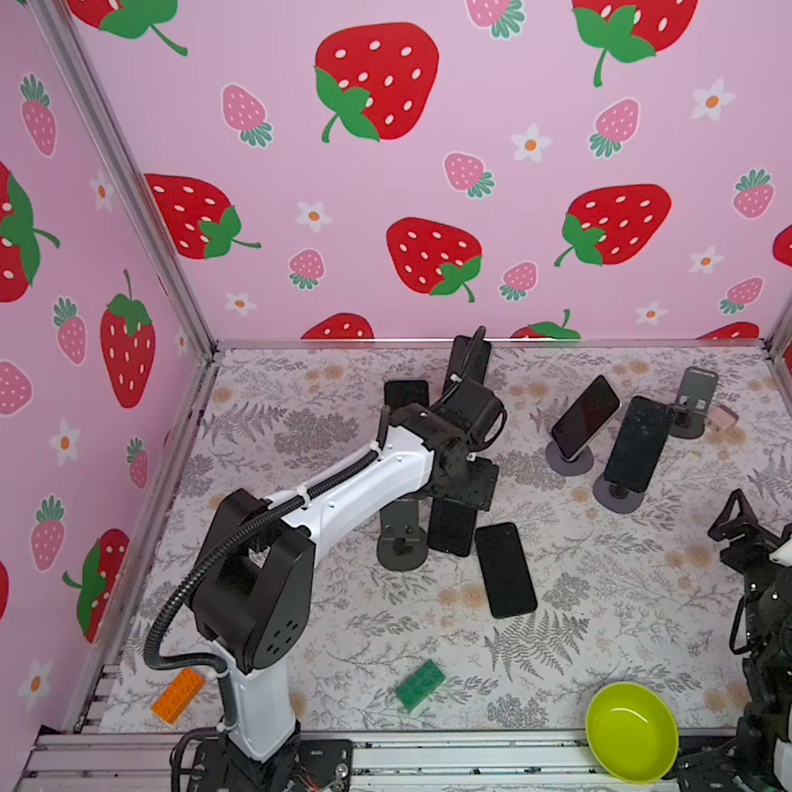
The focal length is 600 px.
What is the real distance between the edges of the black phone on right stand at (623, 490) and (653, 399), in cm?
15.2
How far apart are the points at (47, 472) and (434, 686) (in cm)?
59.9
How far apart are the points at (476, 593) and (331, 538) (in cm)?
43.2
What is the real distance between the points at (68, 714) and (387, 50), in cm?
103.9
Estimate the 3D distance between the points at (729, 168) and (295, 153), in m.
0.71
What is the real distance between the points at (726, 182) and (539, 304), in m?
0.39
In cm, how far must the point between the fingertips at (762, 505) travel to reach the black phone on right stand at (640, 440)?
19.3
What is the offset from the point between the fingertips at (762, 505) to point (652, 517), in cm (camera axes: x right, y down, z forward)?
-9.9, 4.7, 16.0
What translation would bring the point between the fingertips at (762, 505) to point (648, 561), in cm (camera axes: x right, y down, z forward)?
-12.2, 10.6, 11.0
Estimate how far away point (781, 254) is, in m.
1.12
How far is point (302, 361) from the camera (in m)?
1.21
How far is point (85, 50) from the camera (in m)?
0.83
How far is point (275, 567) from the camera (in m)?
0.47
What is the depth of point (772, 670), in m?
0.66
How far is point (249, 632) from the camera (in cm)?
48.3
